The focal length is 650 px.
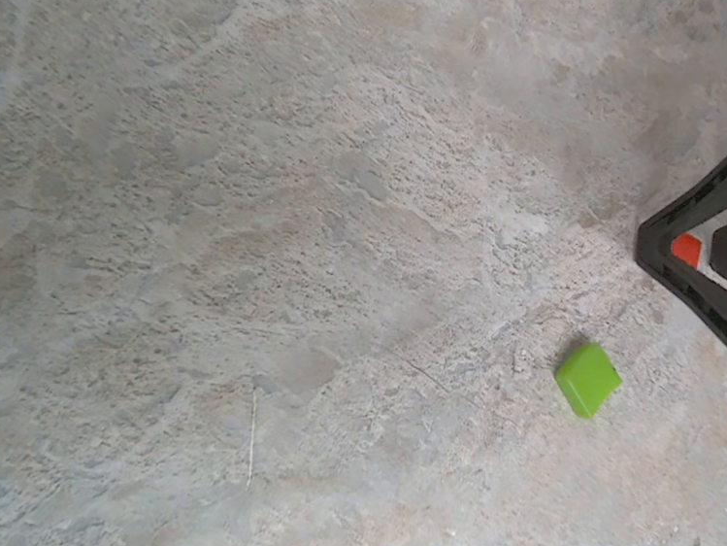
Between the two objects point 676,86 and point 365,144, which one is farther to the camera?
point 676,86

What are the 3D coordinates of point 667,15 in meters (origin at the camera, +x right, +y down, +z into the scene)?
(0.116, -0.092, 0.229)

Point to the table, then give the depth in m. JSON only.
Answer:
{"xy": [74, 91], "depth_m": 0.168}

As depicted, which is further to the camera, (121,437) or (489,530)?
(489,530)

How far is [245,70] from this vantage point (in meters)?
0.181

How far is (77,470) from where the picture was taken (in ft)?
0.543

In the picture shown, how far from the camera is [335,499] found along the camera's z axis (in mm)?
184

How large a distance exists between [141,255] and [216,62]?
50mm

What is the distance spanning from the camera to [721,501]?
0.229 metres

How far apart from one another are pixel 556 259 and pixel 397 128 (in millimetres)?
67

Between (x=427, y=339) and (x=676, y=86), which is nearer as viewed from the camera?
(x=427, y=339)

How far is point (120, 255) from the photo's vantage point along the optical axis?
170 millimetres

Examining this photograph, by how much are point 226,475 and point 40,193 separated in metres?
0.077

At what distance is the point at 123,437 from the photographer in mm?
169

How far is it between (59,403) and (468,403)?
0.106 meters

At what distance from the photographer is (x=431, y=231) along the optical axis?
19.6 cm

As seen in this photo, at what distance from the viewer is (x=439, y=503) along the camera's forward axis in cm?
19.3

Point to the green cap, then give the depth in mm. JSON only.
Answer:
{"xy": [586, 378], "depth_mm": 203}

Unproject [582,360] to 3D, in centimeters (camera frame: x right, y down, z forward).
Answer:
(7.2, 2.7, 20.3)
